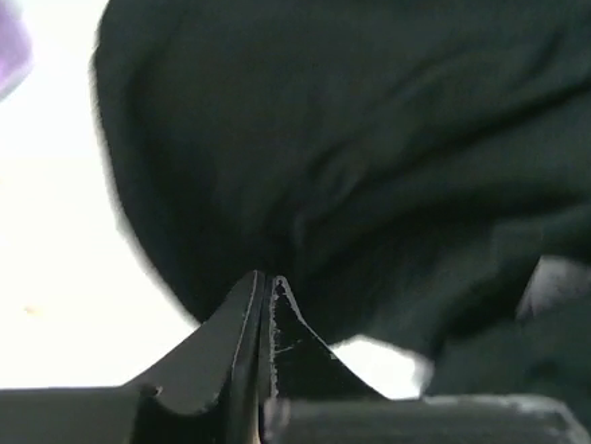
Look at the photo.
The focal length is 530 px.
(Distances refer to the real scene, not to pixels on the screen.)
Prompt: Say how far the point at (343,74) is from the point at (299,93).
Response: 1.5 cm

Prompt: Give me the direct distance from the point at (567,172) to the point at (502,71).
Response: 4.0 cm

Prompt: please estimate depth for the point at (378,388)
Response: 22.6 cm

Prompt: I'd like the distance from the camera to the point at (299,93).
Response: 16.5 cm

Prompt: The point at (93,10) — depth?
Response: 15.6 cm

Prompt: Straight-line distance, the point at (93,10) to the point at (378,388)?
Response: 18.0 cm

